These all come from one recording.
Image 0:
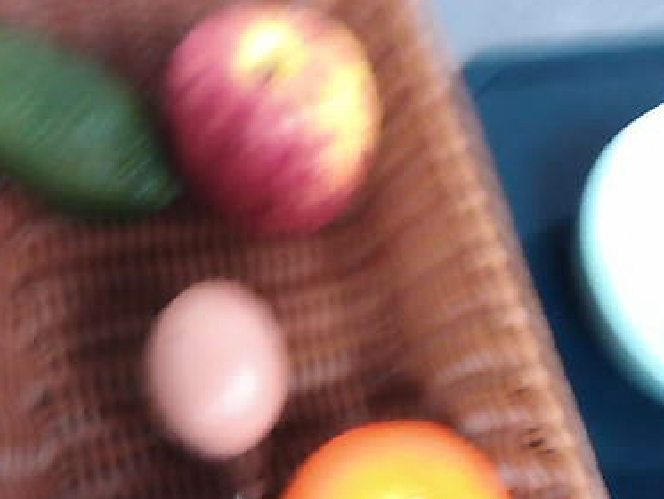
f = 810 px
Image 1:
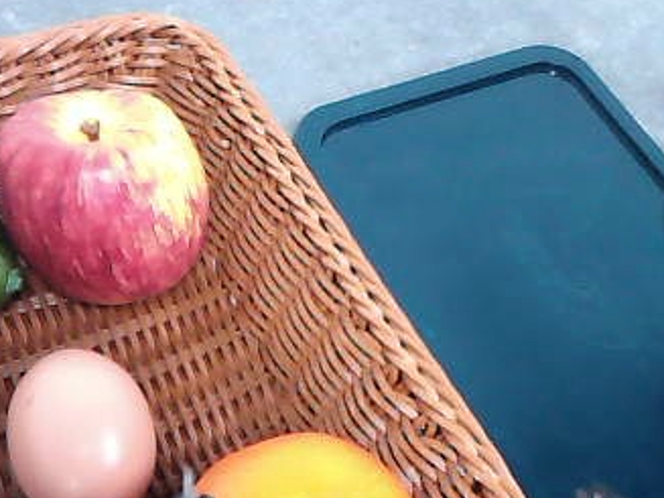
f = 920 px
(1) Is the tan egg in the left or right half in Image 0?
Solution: left
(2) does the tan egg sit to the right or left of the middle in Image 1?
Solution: left
